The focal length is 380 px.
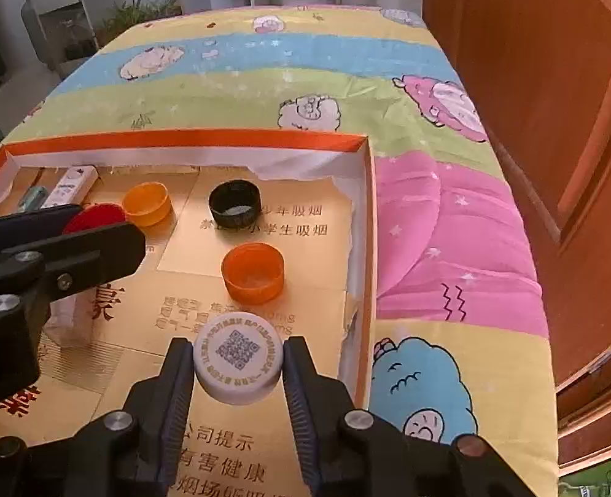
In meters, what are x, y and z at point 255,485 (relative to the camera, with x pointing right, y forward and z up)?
(-0.016, 0.123, -0.091)

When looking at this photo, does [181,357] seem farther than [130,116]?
No

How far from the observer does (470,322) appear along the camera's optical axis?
0.584 ft

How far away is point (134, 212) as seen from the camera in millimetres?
216

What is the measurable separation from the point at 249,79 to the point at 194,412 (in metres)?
0.307

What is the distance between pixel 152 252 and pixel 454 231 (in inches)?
6.99

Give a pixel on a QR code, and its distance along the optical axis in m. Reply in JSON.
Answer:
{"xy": [239, 358], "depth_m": 0.114}

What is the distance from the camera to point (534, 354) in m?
0.167

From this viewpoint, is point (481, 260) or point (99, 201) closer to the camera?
point (481, 260)

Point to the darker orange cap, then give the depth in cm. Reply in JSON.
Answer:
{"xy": [253, 274], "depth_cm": 18.8}

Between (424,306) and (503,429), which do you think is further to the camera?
(424,306)

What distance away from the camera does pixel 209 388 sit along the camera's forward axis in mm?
108

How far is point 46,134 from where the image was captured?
306 millimetres

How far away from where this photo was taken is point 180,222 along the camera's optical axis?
21.7 cm

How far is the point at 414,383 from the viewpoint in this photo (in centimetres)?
16.0

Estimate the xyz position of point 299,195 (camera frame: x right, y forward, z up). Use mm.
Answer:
(-3, 229, 32)

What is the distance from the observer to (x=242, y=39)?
420mm

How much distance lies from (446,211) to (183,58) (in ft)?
1.138

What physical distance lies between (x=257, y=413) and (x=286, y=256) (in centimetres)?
8.5
